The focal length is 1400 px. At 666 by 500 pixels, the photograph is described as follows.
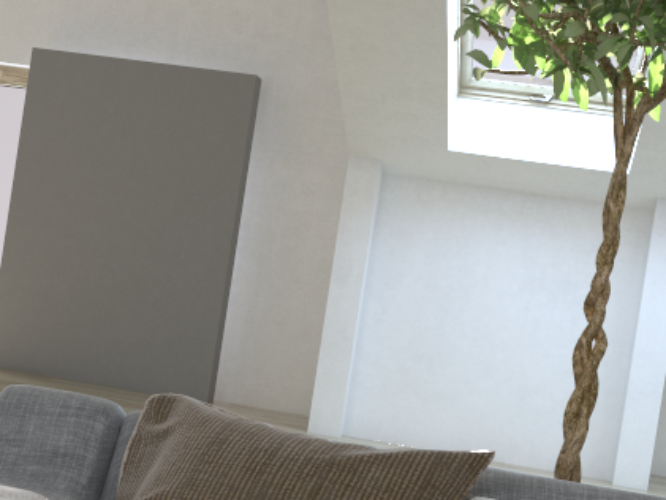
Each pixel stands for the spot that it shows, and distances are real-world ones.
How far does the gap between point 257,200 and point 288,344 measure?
1025 millimetres

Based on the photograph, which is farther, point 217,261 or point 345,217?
point 217,261

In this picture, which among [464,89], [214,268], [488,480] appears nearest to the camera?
[488,480]

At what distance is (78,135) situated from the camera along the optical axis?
965 cm

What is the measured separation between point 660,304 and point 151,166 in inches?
138

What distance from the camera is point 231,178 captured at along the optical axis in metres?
9.49

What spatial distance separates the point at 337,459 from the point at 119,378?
7.70 meters

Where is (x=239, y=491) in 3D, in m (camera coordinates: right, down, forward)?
(-0.13, 0.34, 1.96)

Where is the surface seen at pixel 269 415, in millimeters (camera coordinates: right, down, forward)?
(-424, 1101, 9292)

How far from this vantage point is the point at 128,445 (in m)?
2.17

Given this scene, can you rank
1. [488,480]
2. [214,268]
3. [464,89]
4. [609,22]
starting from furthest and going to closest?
[214,268] → [464,89] → [609,22] → [488,480]

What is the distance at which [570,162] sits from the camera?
8255mm

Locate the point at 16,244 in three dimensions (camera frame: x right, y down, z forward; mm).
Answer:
(-2204, -38, 9682)

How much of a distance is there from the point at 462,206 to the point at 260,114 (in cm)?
182

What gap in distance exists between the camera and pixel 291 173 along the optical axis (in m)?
9.75

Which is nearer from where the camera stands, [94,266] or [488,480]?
[488,480]

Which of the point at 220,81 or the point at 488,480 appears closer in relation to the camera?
the point at 488,480

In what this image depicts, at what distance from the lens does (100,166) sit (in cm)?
962

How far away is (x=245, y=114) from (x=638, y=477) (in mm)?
3480

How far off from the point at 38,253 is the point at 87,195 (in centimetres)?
54

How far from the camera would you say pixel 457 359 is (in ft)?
28.5

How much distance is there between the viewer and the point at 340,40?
24.5 ft

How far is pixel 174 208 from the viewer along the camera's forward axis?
9537mm
